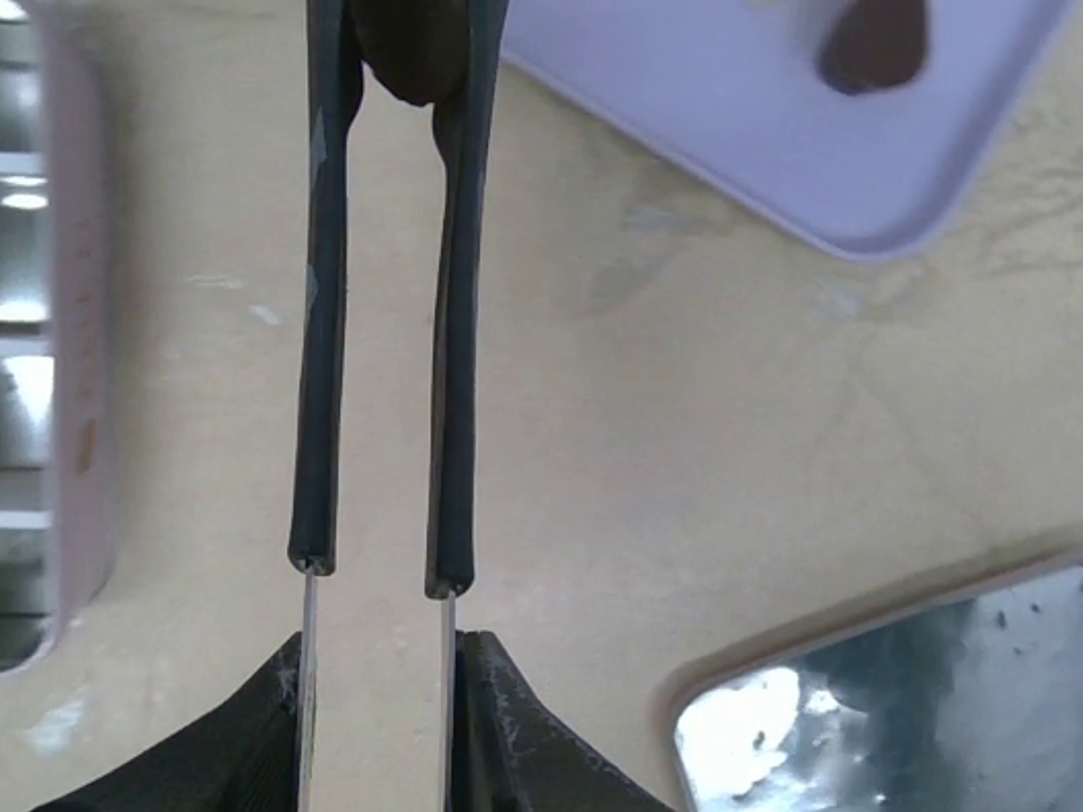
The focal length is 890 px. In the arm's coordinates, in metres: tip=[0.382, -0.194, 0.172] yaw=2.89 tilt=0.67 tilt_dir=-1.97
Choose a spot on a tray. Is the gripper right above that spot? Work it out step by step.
Tray: pixel (778, 124)
Where the gripper would land: (369, 494)
Error right in the image ~ 0.133 m
Error up in the image ~ 0.123 m
Image right, in the arm's axes = (cos(yaw), sin(yaw)) = (cos(2.89), sin(2.89)) = (-0.969, 0.249)
Image up, in the arm's axes = (-sin(yaw), cos(yaw)) = (-0.249, -0.969)
Move = error right * image right + error up * image up = 0.133 * (-0.969, 0.249) + 0.123 * (-0.249, -0.969) = (-0.160, -0.086) m
Target = tip + move = (0.382, -0.194) + (-0.160, -0.086) = (0.222, -0.280) m
Distance to move = sqrt((-0.160)**2 + (-0.086)**2) = 0.182 m
Lined up (within 0.02 m)? 0.182 >= 0.02, so no
